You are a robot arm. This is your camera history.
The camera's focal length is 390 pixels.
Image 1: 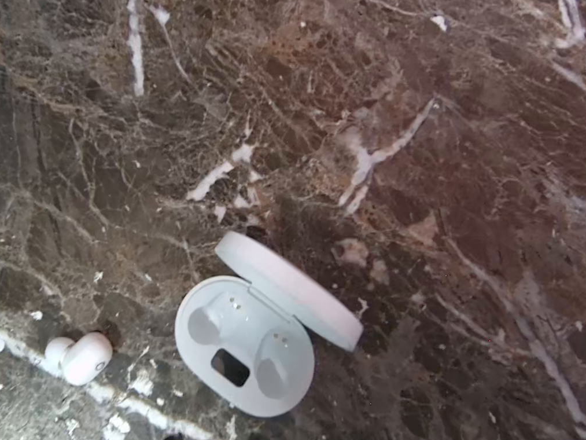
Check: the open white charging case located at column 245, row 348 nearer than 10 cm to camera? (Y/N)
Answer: N
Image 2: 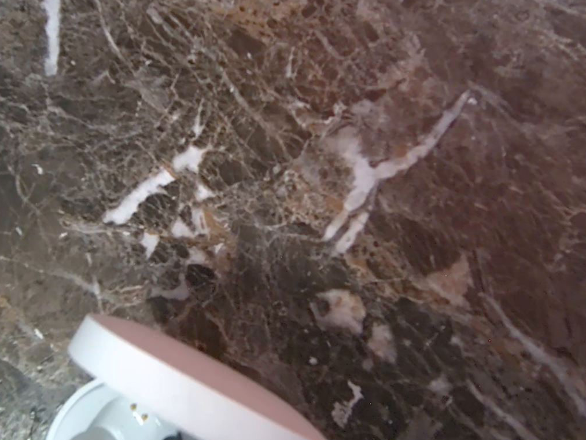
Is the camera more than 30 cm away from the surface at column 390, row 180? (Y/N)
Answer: N
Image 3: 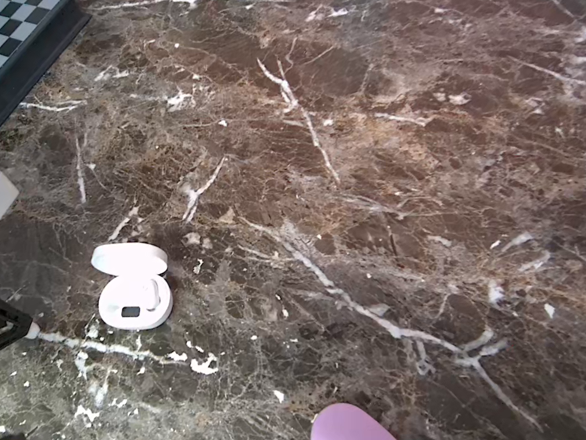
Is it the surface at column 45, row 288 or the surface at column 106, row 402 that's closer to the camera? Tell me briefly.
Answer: Should be the surface at column 106, row 402.
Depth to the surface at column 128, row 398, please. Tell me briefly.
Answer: Close to 26.7 cm.
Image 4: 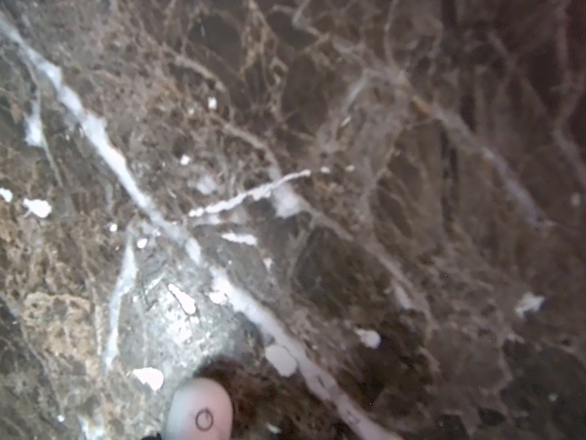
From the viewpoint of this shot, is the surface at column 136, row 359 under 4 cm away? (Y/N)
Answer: N
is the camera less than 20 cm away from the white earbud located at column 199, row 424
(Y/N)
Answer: Y
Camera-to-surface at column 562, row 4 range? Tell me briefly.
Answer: The surface at column 562, row 4 sits about 8.6 cm away.
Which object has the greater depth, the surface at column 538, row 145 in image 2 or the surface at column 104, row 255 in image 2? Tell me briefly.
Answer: The surface at column 538, row 145 in image 2.
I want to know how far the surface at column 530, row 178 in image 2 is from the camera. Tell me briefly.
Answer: That's 14.9 cm.
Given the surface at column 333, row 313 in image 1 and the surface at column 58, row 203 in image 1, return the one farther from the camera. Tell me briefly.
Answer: the surface at column 58, row 203 in image 1
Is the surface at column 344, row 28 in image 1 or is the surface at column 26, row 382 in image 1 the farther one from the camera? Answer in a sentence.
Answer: The surface at column 344, row 28 in image 1 lies farther out.
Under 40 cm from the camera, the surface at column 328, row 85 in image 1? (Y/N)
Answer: Y
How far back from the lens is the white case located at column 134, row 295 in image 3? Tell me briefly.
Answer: 28.5 cm, roughly.
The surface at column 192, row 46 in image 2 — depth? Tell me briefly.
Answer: Looks like 13.7 cm.
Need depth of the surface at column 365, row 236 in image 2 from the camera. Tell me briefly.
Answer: Roughly 13.4 cm.
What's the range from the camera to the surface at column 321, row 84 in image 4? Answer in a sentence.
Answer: The camera is 9.1 cm from the surface at column 321, row 84 in image 4.
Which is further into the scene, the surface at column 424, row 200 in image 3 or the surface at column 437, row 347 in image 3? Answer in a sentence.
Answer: My answer is the surface at column 424, row 200 in image 3.
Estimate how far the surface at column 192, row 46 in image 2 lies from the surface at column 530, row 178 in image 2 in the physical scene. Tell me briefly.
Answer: Somewhere around 12.1 cm.
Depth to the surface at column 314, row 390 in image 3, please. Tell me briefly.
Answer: 27.0 cm from the camera.
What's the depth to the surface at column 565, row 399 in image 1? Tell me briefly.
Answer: Roughly 20.1 cm from the viewpoint.
